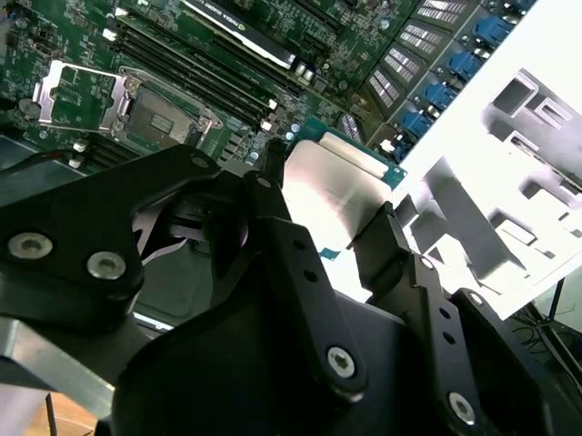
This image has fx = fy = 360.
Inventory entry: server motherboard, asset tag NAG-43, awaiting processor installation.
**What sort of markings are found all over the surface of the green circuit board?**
The board is covered with small, pale printed markings and tiny components.

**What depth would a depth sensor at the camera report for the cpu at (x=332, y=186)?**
14.7 cm

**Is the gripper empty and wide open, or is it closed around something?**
The gripper is closed around something, holding it between its fingers.

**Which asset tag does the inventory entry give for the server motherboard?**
The inventory entry gives the asset tag as NAG-43.

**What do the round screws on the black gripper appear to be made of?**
They appear to be made of silvery metal.

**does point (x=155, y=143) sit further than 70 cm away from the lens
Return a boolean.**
false

